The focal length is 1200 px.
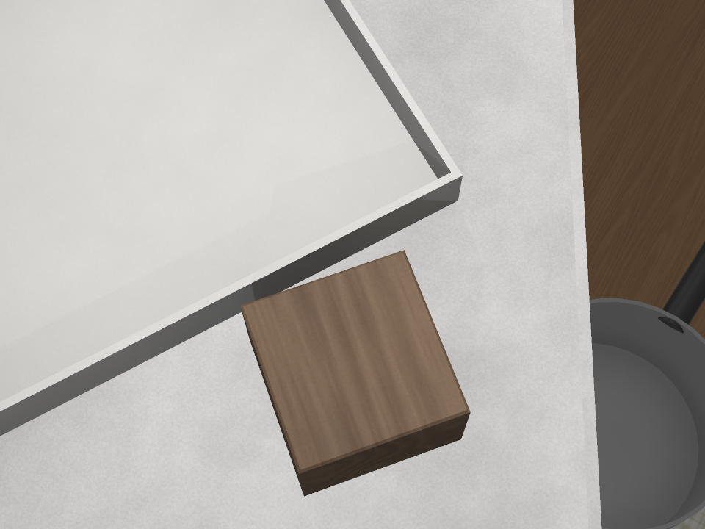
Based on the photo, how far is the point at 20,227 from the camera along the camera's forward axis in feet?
1.319

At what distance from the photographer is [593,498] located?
0.371 meters

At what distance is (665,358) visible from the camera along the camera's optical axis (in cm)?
92.6

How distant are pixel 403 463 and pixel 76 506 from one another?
10.2cm

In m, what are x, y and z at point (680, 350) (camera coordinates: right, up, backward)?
(0.245, -0.064, -0.897)

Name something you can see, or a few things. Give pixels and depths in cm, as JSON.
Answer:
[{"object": "block", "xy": [355, 372], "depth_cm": 34.9}]

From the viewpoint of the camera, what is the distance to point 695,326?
1.606 metres

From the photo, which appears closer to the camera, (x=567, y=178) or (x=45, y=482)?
(x=45, y=482)

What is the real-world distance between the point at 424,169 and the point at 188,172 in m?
0.080

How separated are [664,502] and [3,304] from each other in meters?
0.647

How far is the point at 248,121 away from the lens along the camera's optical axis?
0.416 meters

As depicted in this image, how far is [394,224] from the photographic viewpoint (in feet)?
1.300

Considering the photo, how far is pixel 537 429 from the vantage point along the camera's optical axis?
1.244 feet

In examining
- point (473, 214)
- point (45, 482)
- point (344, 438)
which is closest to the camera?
point (344, 438)

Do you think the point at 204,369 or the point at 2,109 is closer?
the point at 204,369

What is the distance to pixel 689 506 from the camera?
2.839 ft

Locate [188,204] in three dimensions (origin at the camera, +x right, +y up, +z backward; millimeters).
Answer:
(-55, 20, -405)

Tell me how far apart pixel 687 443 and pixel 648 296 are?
71.6 cm
